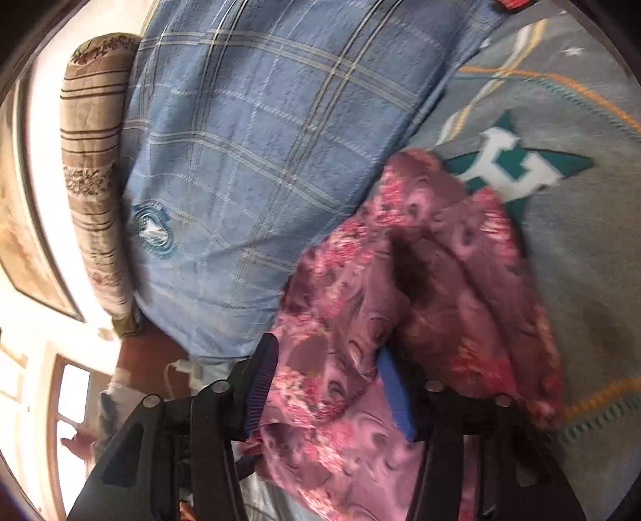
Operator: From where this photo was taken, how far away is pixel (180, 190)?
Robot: Close to 341 millimetres.
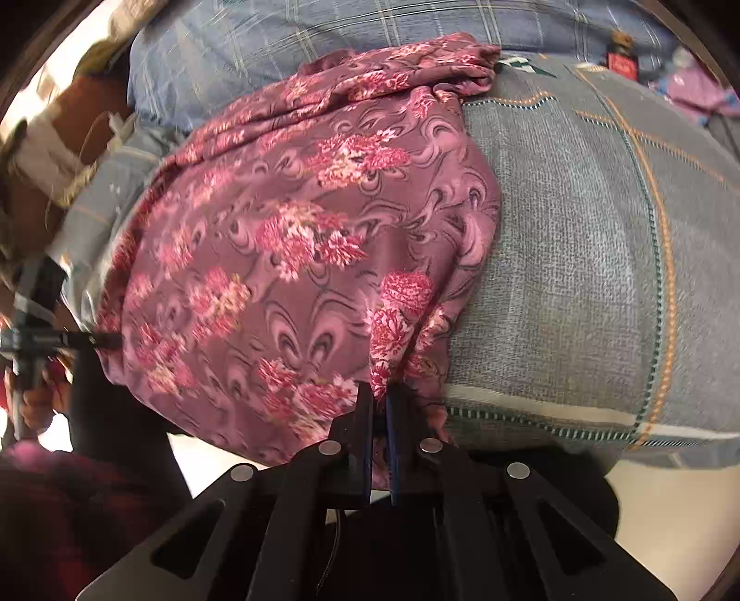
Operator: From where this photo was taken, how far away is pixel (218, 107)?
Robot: Close to 440 millimetres.
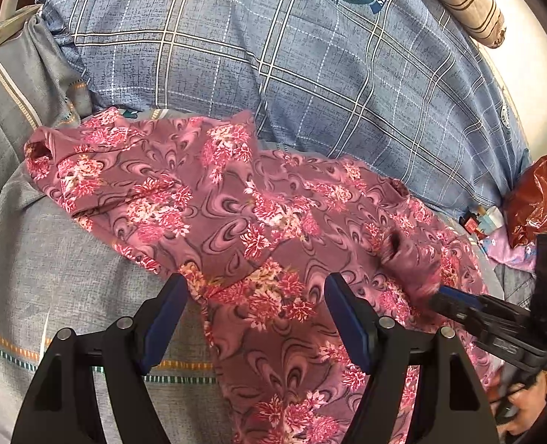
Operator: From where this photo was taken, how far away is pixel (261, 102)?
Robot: Close to 288 millimetres.
